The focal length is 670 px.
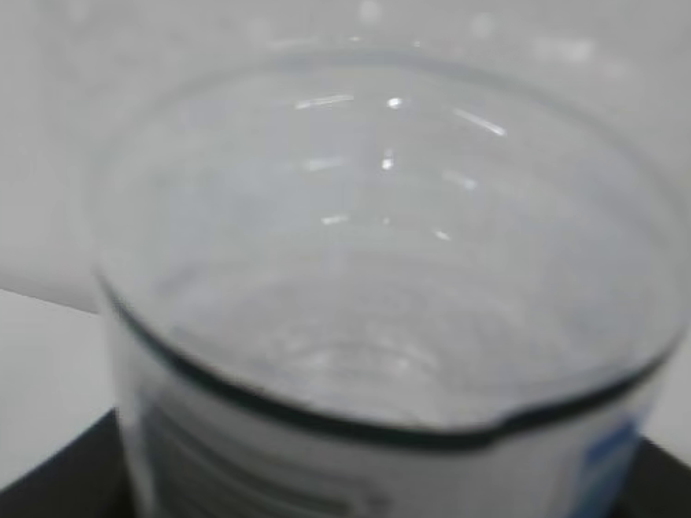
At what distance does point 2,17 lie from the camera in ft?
1.24

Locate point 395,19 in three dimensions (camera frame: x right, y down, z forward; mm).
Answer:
(26, -126, 349)

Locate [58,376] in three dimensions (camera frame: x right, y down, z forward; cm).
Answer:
(-17.3, 7.0, 41.5)

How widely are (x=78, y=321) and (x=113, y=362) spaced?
0.05 m

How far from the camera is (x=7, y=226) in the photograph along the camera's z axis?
465 millimetres

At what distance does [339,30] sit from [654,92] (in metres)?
0.17

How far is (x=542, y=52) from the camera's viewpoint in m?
0.34

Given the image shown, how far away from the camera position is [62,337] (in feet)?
1.46

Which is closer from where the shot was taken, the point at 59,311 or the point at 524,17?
the point at 524,17

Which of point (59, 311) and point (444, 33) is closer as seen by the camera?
point (444, 33)

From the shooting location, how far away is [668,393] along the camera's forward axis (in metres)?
0.40

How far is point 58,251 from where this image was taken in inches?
18.36

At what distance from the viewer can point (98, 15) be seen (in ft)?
1.21

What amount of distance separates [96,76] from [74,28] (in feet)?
0.09

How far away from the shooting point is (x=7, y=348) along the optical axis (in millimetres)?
431

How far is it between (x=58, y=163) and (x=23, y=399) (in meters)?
0.14

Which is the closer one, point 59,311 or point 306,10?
point 306,10
